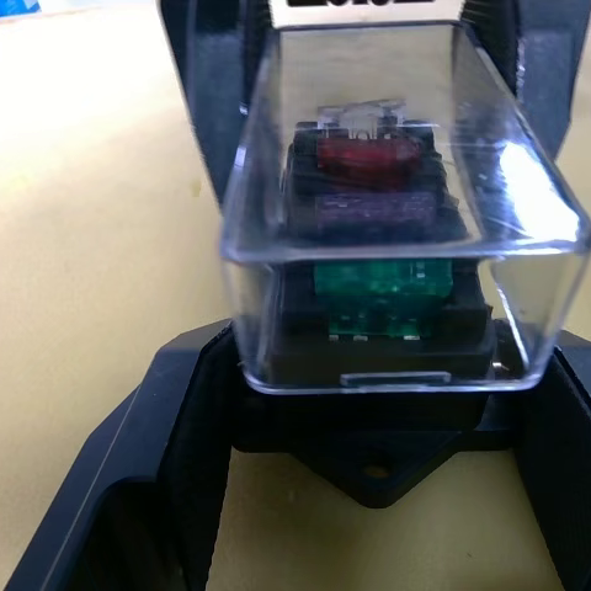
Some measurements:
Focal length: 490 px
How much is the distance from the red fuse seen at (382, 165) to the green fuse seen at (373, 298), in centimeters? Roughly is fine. 2
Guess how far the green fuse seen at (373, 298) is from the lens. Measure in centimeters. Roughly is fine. 7
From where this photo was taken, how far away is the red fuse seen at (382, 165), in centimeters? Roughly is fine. 7
